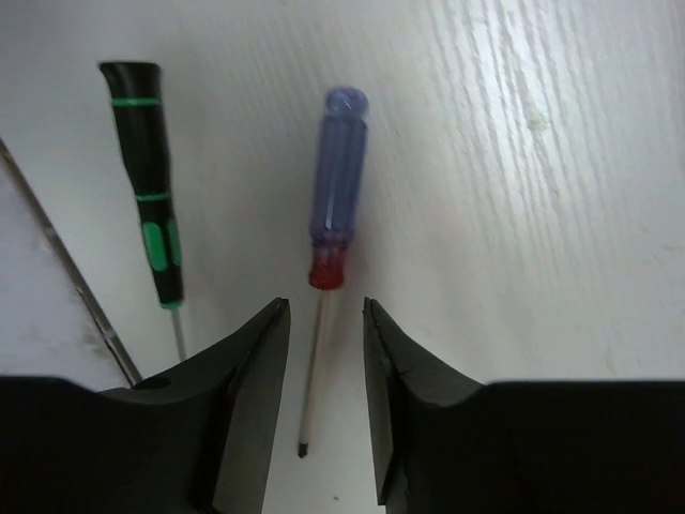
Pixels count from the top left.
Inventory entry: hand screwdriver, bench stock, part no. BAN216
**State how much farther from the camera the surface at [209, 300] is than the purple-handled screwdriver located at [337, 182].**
It's 1.5 inches farther away.

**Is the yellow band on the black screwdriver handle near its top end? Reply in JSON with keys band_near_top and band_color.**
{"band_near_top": true, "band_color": "green"}

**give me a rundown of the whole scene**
Two screwdrivers lie on a pale surface with faint wood grain, one with a translucent purple and red handle and the other with a black and green one. The dark gripper jaws come in from the bottom, open on either side of the purple one's shaft. A thin dark strip or edge runs diagonally down the left side.

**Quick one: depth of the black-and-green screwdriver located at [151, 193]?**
The camera is 6.3 inches from the black-and-green screwdriver located at [151, 193].

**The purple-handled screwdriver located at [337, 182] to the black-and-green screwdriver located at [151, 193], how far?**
Around 2.9 inches, point to point.

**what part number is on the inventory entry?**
BAN216

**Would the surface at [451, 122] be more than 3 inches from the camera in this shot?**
yes

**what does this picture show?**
A wrist-camera view of two screwdrivers on a whitish surface, with black gripper jaws at the bottom.

